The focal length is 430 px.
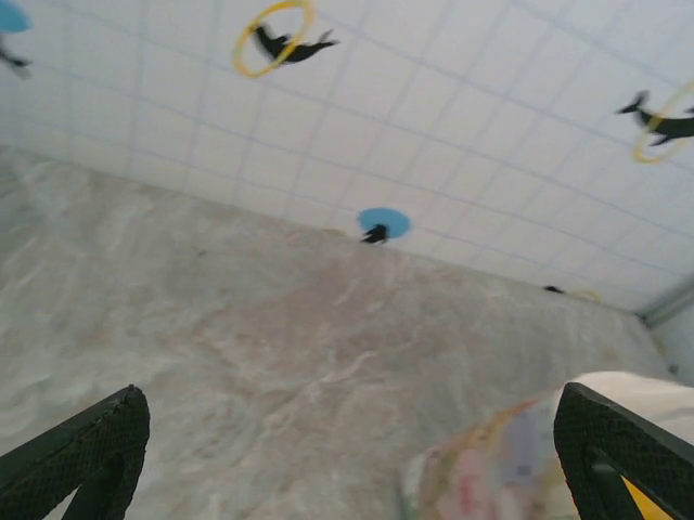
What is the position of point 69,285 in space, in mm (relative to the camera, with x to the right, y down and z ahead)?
(-295, 25, 450)

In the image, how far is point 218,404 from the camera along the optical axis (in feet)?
1.411

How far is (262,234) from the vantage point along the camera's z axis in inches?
23.79

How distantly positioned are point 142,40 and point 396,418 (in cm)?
51.4

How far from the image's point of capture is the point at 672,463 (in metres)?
0.062

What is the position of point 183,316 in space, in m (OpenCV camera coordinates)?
(-0.182, 0.062, 0.477)

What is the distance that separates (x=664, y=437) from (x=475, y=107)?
535 millimetres

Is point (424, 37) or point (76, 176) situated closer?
point (424, 37)

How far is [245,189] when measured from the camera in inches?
24.45

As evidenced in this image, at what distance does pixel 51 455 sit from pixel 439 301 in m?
0.620

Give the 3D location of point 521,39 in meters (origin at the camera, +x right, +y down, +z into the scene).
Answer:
(0.200, -0.254, 0.480)

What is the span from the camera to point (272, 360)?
484 millimetres

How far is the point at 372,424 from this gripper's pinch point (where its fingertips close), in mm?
415

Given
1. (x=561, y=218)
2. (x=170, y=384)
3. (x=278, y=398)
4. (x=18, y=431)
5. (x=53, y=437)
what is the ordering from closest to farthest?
(x=53, y=437)
(x=18, y=431)
(x=170, y=384)
(x=278, y=398)
(x=561, y=218)

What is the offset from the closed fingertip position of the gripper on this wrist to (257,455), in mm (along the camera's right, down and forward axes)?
(-88, 156, 317)

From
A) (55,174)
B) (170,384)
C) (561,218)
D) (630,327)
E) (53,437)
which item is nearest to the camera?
(53,437)

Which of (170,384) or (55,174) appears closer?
(170,384)

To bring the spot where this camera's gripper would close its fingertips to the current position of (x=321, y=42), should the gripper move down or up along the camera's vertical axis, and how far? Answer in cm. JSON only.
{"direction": "up", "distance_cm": 27.9}

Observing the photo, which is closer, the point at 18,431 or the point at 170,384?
the point at 18,431

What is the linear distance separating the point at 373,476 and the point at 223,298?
0.859ft

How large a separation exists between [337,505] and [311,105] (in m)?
0.450

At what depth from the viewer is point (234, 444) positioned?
41.1cm

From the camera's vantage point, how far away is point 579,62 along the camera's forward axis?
0.501 metres

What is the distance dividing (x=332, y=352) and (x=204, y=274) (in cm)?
18.5

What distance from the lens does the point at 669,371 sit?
2.542 ft

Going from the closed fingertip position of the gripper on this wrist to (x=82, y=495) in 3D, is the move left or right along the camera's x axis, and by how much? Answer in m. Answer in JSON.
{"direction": "left", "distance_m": 0.052}

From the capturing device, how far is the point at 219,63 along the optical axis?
486 millimetres
